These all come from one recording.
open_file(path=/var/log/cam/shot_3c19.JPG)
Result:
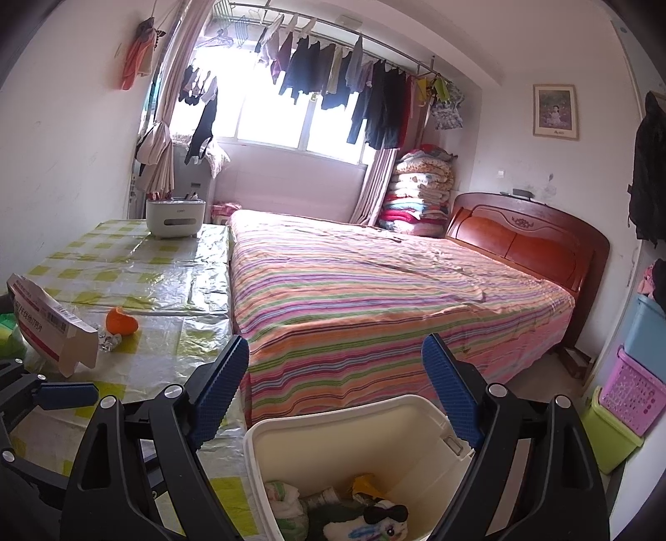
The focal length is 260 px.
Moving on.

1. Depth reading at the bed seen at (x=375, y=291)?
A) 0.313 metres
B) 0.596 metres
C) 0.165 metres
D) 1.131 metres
B) 0.596 metres
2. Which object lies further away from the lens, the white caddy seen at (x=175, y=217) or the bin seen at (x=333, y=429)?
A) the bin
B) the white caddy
B) the white caddy
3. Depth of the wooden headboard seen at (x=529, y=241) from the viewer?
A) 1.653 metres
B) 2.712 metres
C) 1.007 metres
A) 1.653 metres
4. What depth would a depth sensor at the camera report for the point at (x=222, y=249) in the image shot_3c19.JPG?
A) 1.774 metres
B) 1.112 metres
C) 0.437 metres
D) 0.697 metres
D) 0.697 metres
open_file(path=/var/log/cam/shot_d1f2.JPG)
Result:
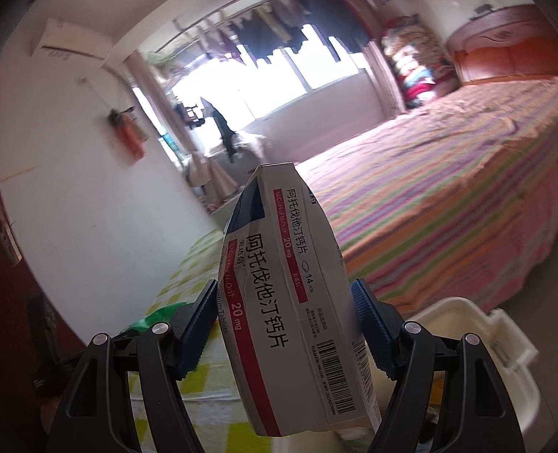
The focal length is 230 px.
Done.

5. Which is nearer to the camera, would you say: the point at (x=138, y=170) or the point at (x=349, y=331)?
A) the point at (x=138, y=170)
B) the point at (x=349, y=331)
B) the point at (x=349, y=331)
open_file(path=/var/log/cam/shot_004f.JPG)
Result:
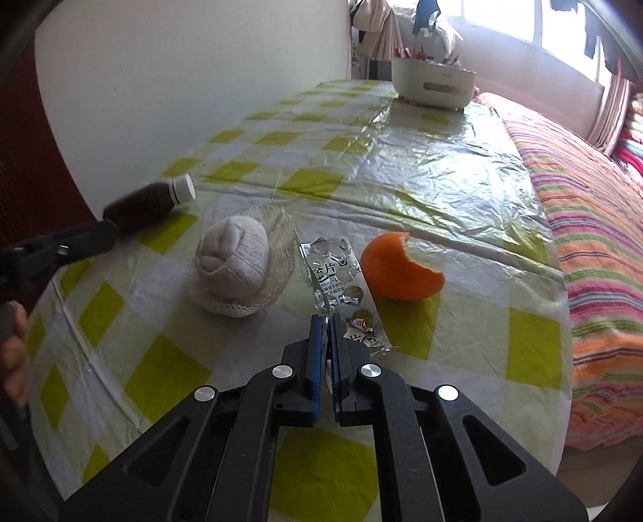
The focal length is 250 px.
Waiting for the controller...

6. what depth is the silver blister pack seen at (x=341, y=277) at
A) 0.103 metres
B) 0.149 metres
B) 0.149 metres
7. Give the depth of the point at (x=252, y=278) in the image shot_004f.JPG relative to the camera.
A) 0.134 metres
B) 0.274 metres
A) 0.134 metres
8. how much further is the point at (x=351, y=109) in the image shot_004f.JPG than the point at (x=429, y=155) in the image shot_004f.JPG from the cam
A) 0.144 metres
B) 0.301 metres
A) 0.144 metres
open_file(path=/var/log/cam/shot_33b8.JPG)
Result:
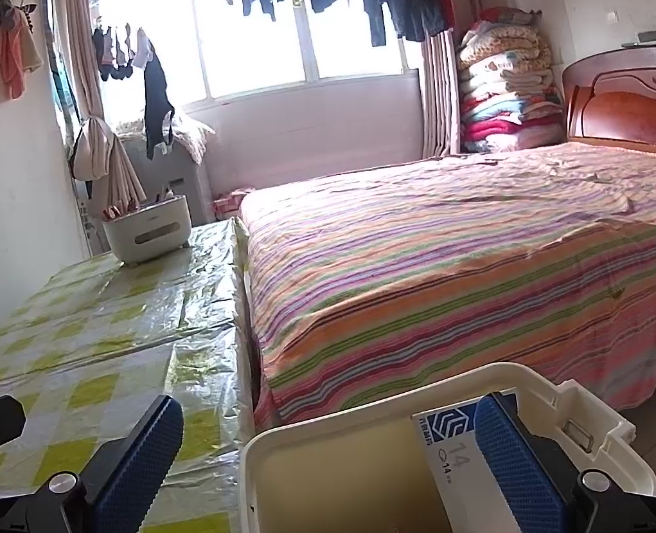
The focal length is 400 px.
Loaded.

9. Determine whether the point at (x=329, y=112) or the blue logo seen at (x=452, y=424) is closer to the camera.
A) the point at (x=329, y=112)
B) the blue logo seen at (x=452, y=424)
B) the blue logo seen at (x=452, y=424)
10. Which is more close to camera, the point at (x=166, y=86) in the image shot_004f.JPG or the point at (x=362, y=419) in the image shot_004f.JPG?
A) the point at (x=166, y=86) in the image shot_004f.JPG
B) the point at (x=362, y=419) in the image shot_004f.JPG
B) the point at (x=362, y=419) in the image shot_004f.JPG
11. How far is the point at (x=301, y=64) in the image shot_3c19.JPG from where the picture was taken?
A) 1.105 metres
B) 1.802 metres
B) 1.802 metres
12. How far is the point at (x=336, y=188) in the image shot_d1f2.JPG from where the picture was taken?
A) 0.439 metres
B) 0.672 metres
B) 0.672 metres
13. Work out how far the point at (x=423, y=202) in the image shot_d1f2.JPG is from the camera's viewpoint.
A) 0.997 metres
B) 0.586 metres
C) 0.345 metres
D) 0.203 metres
C) 0.345 metres
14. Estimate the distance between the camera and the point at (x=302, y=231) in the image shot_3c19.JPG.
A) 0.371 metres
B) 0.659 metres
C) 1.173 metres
C) 1.173 metres
